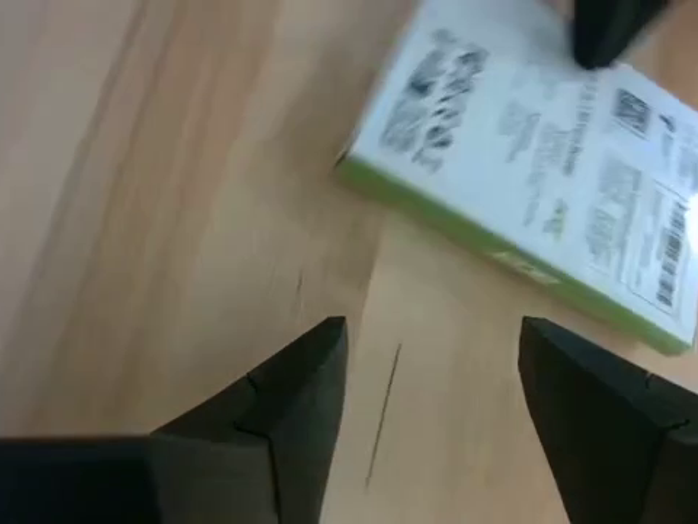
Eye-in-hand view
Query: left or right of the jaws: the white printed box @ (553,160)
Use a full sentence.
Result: The white printed box @ (553,160) is positioned to the gripper's right.
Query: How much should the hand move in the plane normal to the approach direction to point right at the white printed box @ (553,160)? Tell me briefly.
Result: It's 32 mm right and 36 mm up.
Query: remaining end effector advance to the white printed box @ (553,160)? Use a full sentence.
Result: Measured along the approach axis, the fingertips are short of the white printed box @ (553,160) by 35 mm.
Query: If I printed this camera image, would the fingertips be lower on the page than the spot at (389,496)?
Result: No.
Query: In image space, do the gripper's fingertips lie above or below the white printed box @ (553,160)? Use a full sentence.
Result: In the image, the gripper's fingertips are below the white printed box @ (553,160).
